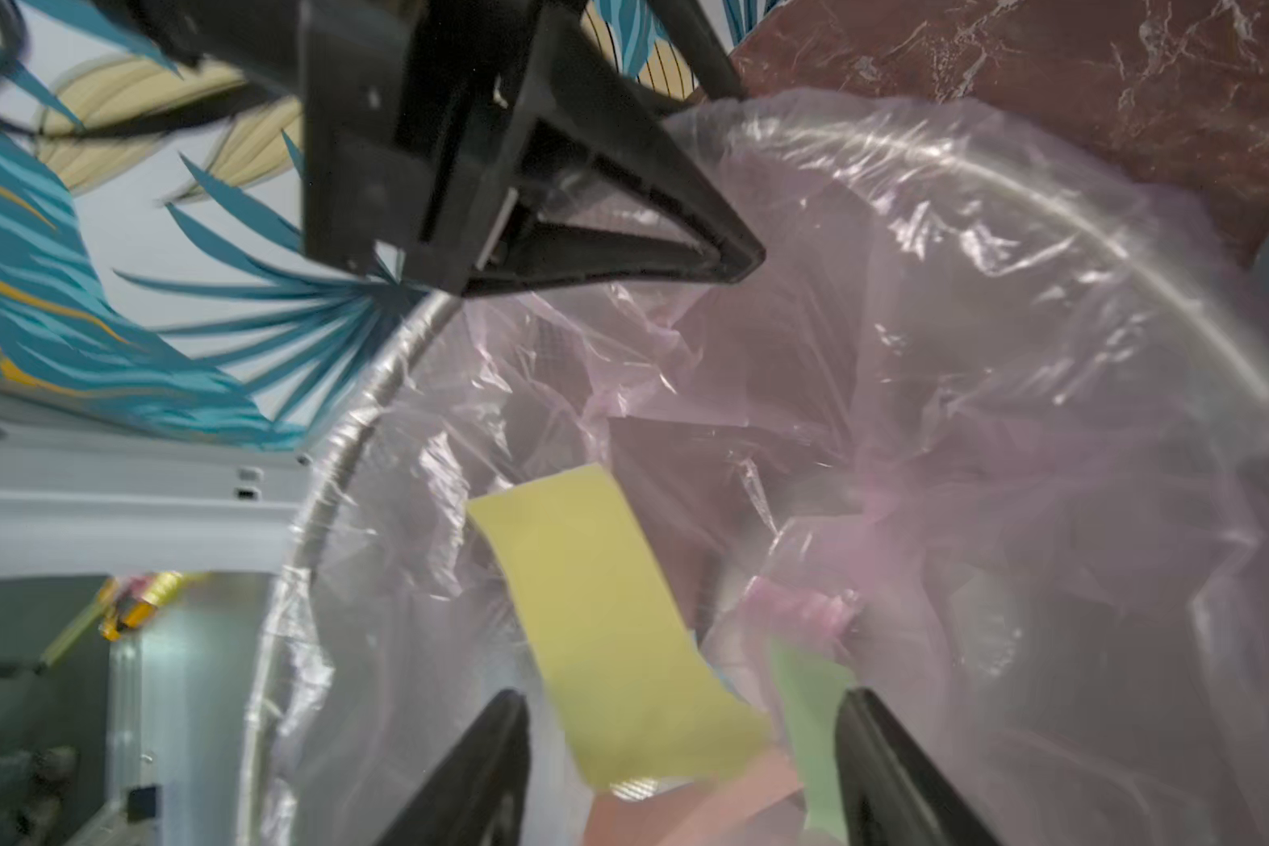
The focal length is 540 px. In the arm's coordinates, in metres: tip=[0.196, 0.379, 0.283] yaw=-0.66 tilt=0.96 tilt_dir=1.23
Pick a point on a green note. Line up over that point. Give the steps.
Green note: pixel (815, 681)
Going straight down, the gripper lands at: (823, 693)
Error right in the picture: about -0.004 m
Error up in the picture: about 0.004 m
Picture right, in the arm's axes = (cos(yaw), sin(yaw)) = (cos(-0.66), sin(-0.66)) = (0.790, -0.613)
Picture up, in the arm's axes = (-sin(yaw), cos(yaw)) = (0.613, 0.790)
Move = error right * picture right + error up * picture up = -0.004 * (0.790, -0.613) + 0.004 * (0.613, 0.790) = (-0.001, 0.006) m
New position = tip + move = (0.196, 0.379) + (-0.001, 0.006) = (0.195, 0.385) m
Distance to move = sqrt((-0.001)^2 + 0.006^2) = 0.006 m
Lined up to begin with (within 0.02 m)? 0.006 < 0.02, so yes
